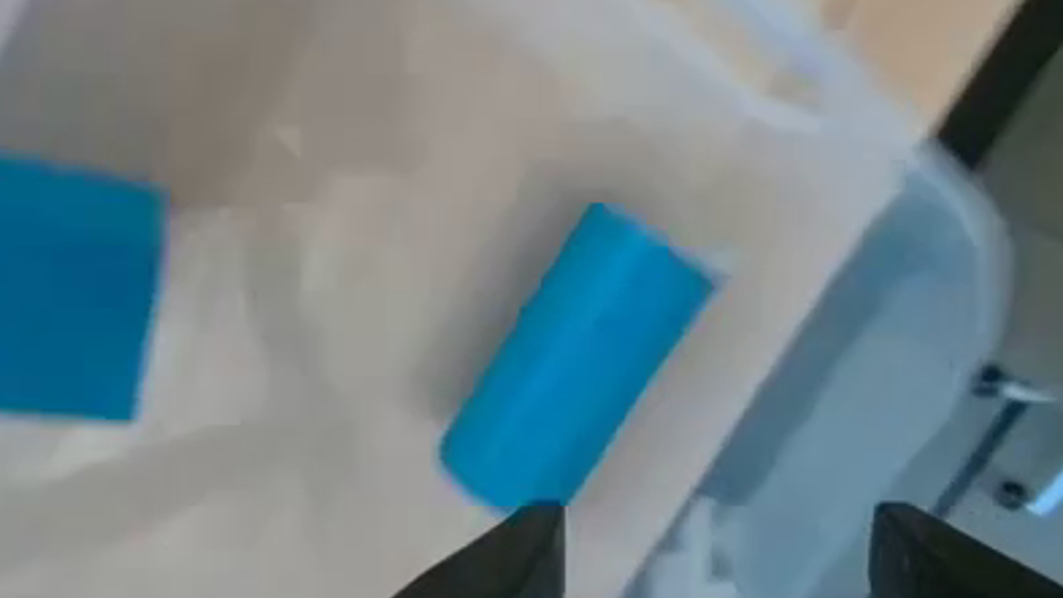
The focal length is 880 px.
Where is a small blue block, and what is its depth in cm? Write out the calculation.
Location: (25, 236)
Edge pixels: (10, 409), (32, 161)
Size in pixels = √((32 − 10)² + (409 − 161)²) = 249 px
Physical size ≈ 3.5 cm
Distance = focal length × physical size / size in pixels = 880 × 3.5 / 249 = 12.4 cm
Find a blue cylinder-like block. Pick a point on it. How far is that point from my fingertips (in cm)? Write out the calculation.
Where the fingertips would meet: pixel (733, 548), depth ≈ 11.0 cm
Blue cylinder-like block: pixel (607, 315), depth ≈ 17.2 cm
Forward = object depth − fingertip depth = 17.2 − 11.0 = 6.2 cm
Right of the fingertips ≈ -1.9 cm
Down from the fingertips ≈ -3.5 cm
Total distance = √(forward² + right² + down²) = √(6.2² + (-1.9)² + (-3.5)²) = 7.4 cm
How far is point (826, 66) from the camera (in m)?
0.211
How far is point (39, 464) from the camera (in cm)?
16.7
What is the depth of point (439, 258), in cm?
18.6
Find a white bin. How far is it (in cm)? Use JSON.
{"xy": [390, 74], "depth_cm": 16.4}
